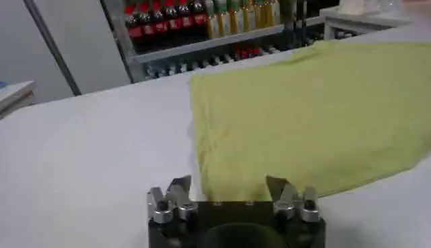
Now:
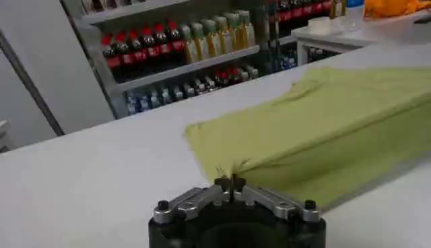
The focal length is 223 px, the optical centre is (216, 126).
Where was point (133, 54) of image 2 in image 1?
[154, 26]
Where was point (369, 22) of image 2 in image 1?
[409, 2]
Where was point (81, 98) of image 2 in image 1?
[102, 69]
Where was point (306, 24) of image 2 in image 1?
[338, 3]
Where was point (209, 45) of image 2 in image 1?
[231, 21]
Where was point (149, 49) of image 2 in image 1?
[171, 21]
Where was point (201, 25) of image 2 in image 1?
[225, 0]
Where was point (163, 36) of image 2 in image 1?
[185, 9]
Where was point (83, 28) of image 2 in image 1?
out of view
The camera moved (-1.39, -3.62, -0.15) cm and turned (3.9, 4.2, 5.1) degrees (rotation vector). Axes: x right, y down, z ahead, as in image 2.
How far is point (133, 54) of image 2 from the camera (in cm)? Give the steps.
Same point in image 1: (154, 26)
Lens distortion: small
Without the rotation = (154, 26) rotated by (-3.9, -4.2, -5.1) degrees = (130, 48)
Parallax in y = 48 - 54 = -6 px, too small to triangulate
Depth ≈ 120.7 cm
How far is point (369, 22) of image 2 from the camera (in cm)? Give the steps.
Same point in image 1: (409, 2)
Lens distortion: small
Without the rotation = (409, 2) rotated by (-3.9, -4.2, -5.1) degrees = (366, 13)
Parallax in y = 13 - 22 = -9 px, too small to triangulate
Depth ≈ 100.7 cm
